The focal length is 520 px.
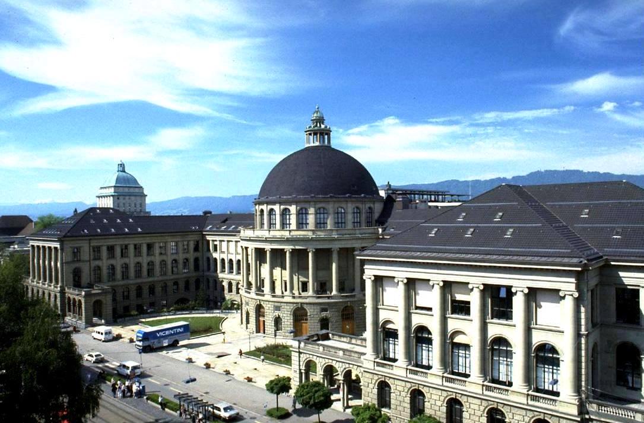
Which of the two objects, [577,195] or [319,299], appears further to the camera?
[319,299]

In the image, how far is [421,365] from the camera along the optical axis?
46688 millimetres

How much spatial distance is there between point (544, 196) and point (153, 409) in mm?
43412

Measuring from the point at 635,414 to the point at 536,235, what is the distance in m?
14.0

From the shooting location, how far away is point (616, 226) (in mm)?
43000

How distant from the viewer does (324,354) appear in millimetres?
53219

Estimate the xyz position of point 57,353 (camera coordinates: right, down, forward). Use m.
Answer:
(-19.77, 10.60, 39.09)

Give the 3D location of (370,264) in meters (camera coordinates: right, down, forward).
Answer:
(4.59, 5.04, 49.41)

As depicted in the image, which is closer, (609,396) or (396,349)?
(609,396)

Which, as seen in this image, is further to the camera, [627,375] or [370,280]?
[370,280]

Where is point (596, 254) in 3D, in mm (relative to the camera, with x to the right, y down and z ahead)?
(21023, 3276, 40125)

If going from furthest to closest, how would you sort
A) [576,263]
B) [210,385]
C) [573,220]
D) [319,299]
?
[319,299] → [210,385] → [573,220] → [576,263]

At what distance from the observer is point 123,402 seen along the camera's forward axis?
5403 cm

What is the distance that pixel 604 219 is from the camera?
4431cm

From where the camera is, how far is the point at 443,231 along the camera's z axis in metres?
47.6

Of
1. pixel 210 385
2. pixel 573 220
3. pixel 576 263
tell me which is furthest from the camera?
pixel 210 385

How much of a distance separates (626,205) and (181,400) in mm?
44146

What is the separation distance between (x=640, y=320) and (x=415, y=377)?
18.1 m

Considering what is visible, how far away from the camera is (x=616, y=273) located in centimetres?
4088

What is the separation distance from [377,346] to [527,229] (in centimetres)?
1751

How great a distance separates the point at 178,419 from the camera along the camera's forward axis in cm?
4916

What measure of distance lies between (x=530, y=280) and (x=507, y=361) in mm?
7107

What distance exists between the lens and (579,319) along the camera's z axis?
125 ft
